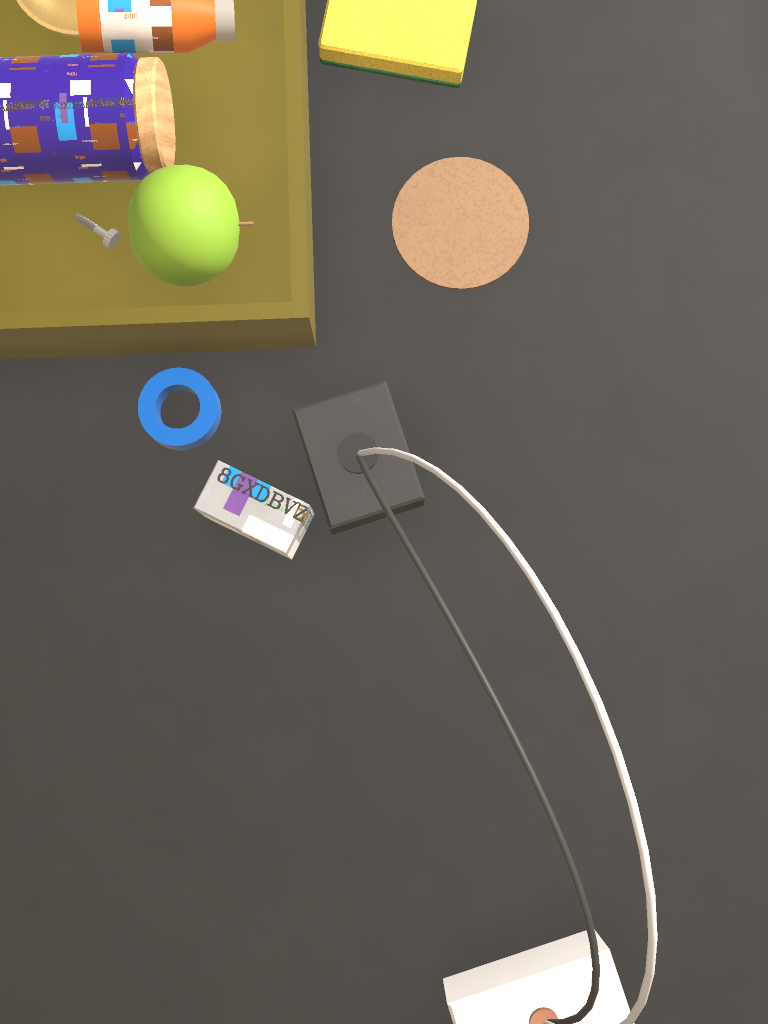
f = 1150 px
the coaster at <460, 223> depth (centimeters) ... 84
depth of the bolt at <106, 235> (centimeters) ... 83
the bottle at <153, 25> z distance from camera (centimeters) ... 77
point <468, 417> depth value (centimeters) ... 83
